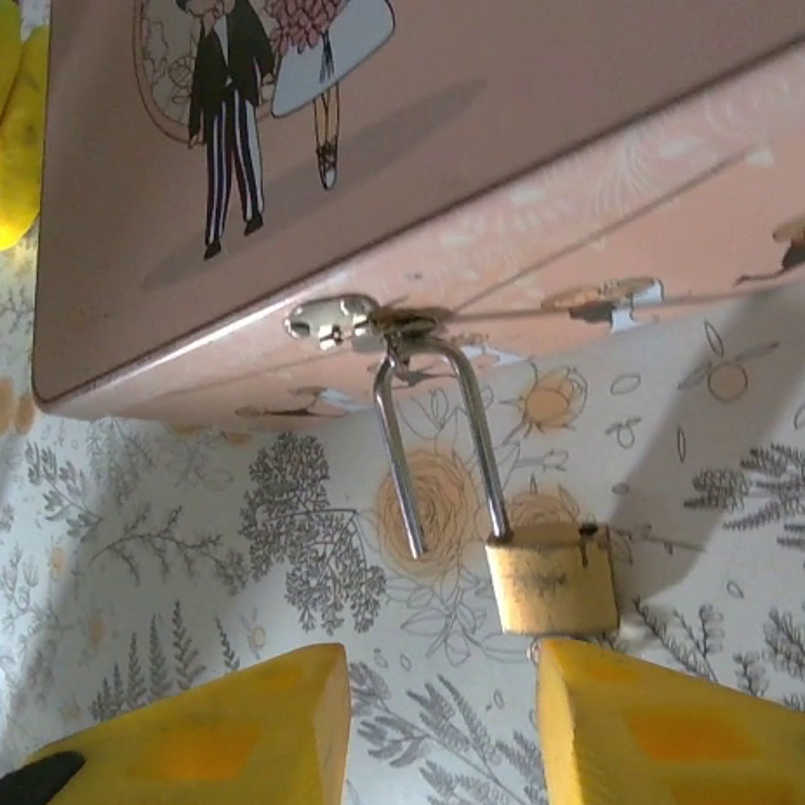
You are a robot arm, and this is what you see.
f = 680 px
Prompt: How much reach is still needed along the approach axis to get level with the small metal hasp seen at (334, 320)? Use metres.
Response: 0.068

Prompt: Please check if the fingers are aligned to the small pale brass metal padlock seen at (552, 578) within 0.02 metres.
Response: Nope.

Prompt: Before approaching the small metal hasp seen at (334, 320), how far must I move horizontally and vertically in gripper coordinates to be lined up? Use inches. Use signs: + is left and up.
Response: 0.8, 1.2

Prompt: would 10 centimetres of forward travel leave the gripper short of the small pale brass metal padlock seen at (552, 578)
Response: Nope.

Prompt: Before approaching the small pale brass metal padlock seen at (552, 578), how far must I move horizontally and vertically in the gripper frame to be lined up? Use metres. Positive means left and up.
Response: -0.028, -0.033

